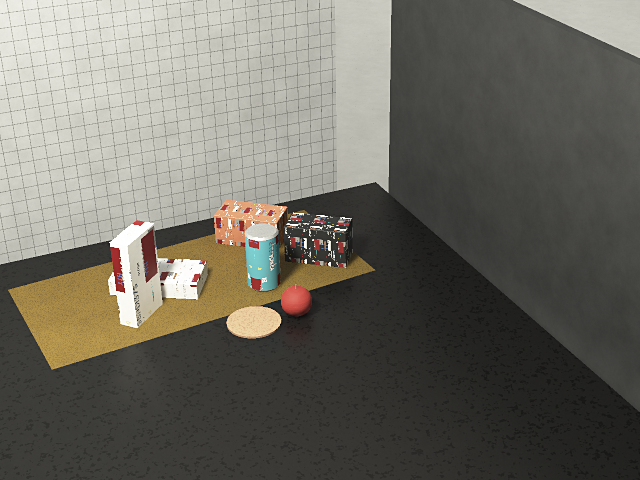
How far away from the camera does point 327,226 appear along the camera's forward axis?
2.11 meters

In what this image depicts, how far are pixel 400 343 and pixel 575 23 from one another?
179.31 inches

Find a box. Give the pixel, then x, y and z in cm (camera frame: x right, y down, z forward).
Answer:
(136, 273), at (-33.7, 6.2, 190.7)

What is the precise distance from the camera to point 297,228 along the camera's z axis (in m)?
2.11

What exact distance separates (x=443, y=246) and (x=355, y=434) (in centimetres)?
63.9

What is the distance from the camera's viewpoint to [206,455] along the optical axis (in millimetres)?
1634

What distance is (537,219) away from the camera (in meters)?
1.94

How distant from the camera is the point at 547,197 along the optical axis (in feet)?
6.21

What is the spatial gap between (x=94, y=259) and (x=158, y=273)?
0.26 meters

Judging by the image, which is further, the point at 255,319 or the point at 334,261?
the point at 334,261

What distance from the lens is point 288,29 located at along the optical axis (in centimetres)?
247.4

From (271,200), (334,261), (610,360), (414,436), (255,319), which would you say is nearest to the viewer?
(414,436)

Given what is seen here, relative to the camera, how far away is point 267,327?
1.94 m

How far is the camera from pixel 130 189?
8.164 ft

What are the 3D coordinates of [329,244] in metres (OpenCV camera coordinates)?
(0.019, 0.009, 2.107)

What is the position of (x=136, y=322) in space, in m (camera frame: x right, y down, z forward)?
(-0.343, 0.154, 1.941)

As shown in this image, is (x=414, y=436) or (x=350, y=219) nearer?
(x=414, y=436)

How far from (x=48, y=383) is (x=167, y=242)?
51.5 centimetres
